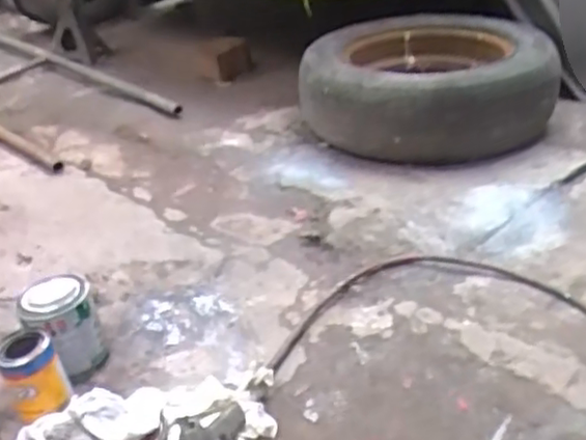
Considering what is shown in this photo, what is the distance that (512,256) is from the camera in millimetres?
1156

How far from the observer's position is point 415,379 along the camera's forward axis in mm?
934

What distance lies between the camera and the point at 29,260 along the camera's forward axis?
133.0 cm

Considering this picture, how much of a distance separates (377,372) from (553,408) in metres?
0.233

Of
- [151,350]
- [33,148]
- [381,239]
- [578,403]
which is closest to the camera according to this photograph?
[578,403]

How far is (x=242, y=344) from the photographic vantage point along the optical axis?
1040mm

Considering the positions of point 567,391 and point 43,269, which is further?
point 43,269

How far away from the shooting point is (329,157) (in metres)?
1.493

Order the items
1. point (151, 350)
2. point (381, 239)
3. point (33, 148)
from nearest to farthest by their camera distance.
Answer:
point (151, 350) → point (381, 239) → point (33, 148)

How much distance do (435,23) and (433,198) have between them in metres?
0.566

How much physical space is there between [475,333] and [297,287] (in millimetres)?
293

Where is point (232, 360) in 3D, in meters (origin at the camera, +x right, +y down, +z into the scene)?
(-0.087, 0.205, 1.017)

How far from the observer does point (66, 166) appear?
169.9 centimetres

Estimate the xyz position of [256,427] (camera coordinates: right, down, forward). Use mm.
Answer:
(-46, 262, 883)

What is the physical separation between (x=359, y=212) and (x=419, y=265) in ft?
0.510

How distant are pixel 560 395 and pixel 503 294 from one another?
8.14 inches

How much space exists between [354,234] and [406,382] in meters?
0.314

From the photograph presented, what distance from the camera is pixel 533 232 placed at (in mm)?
1198

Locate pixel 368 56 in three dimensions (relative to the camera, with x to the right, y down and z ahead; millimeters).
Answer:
(190, -409, 1728)

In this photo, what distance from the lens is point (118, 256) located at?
55.36 inches

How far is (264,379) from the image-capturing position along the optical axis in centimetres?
91.5

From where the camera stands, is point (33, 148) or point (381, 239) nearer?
point (381, 239)

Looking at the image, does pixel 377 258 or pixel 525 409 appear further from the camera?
pixel 377 258
